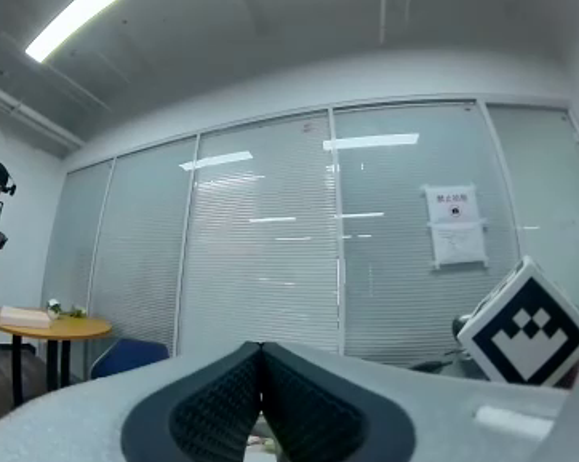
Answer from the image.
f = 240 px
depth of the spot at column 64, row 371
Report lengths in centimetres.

I'd say 129.9 cm.

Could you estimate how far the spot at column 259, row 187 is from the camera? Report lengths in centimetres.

163.3 cm or so.

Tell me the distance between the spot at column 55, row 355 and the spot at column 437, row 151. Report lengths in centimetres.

Roughly 288.1 cm in a straight line.

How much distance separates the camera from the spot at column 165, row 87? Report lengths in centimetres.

Roughly 220.0 cm from the viewpoint.

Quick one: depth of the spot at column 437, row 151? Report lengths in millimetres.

Depth: 1440 mm.

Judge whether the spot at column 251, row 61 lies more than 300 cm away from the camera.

no

